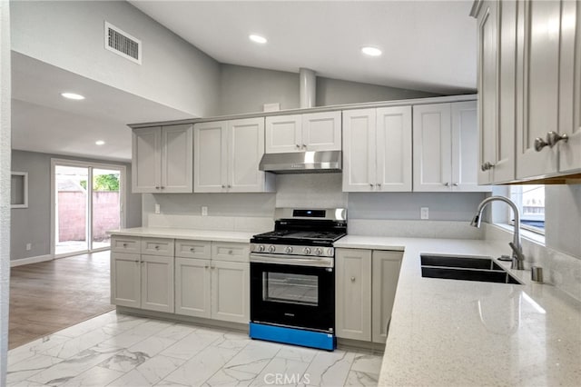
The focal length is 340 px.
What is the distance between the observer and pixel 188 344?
302cm

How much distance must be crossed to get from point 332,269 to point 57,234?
22.9 ft

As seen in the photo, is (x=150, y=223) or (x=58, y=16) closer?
(x=58, y=16)

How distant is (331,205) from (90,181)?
263 inches

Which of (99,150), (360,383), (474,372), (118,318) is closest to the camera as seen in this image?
(474,372)

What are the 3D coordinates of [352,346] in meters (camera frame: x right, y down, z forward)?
(0.54, 1.33, 2.94)

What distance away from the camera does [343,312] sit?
2.89 m

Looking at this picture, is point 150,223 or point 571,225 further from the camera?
point 150,223

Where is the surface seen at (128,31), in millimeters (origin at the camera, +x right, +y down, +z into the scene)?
(-1311, -1311, 2744)

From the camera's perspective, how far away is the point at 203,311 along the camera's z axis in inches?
132

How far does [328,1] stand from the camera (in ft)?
6.62

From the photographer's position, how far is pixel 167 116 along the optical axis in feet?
11.9

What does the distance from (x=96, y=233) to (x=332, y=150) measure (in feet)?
23.5

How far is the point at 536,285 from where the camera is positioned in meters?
1.46

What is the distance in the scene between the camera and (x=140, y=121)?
382 cm

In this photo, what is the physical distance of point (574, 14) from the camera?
26.4 inches

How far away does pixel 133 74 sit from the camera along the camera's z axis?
280cm

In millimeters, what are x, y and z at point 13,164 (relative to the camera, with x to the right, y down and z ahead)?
(-5230, -539, 6398)

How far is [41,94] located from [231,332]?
8.71ft

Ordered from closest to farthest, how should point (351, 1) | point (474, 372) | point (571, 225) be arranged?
point (474, 372) → point (571, 225) → point (351, 1)

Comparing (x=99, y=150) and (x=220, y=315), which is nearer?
(x=220, y=315)

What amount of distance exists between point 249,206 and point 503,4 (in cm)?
303

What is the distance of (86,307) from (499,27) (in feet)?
15.5
